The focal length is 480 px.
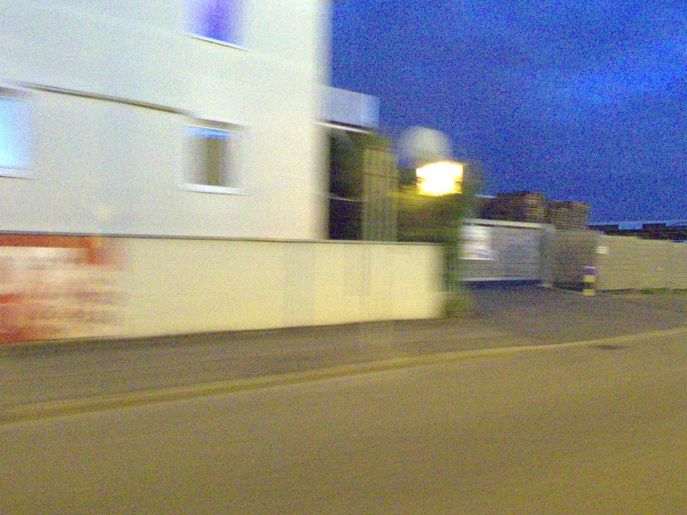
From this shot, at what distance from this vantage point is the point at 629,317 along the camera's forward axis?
1173 cm

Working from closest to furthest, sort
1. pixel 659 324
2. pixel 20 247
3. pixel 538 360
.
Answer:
pixel 20 247
pixel 538 360
pixel 659 324

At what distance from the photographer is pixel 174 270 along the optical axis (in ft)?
25.7

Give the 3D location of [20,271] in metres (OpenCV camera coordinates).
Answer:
(-4.26, 0.18, 6.92)

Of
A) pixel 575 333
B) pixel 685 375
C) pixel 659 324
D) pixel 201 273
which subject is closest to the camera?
pixel 685 375

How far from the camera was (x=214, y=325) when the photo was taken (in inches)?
319

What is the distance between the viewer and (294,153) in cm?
1114

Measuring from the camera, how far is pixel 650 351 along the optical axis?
806 cm

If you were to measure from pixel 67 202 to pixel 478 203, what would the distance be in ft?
25.7

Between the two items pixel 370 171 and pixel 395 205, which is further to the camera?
pixel 395 205

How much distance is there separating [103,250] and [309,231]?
4820 mm

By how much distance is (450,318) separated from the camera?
407 inches

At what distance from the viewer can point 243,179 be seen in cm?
1063

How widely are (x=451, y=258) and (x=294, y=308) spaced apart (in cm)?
379

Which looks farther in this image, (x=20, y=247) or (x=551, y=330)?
(x=551, y=330)

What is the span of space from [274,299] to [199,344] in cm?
141

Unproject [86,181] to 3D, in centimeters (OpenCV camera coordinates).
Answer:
(-464, -133, 938)

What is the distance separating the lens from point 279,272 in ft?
28.2

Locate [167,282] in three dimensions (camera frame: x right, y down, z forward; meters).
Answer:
(-2.68, 0.37, 7.77)

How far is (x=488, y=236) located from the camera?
16.3m

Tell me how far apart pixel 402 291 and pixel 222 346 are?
3804 mm

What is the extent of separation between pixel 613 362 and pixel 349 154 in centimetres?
751

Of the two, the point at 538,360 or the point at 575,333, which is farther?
the point at 575,333
